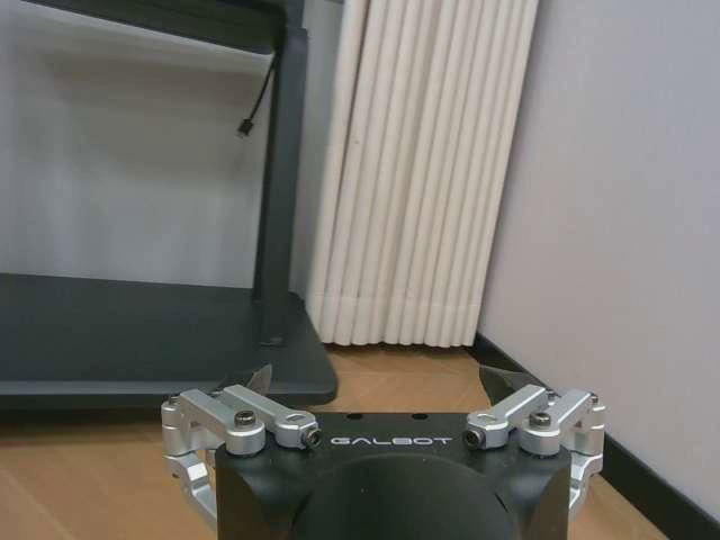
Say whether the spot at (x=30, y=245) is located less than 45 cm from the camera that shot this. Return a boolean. false
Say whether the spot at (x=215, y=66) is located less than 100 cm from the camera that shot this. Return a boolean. true
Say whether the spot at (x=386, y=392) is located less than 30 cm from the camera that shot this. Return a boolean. false
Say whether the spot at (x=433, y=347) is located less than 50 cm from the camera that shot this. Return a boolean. false
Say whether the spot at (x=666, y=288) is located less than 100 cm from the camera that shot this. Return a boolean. true
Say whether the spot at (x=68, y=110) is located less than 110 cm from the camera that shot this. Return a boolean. true
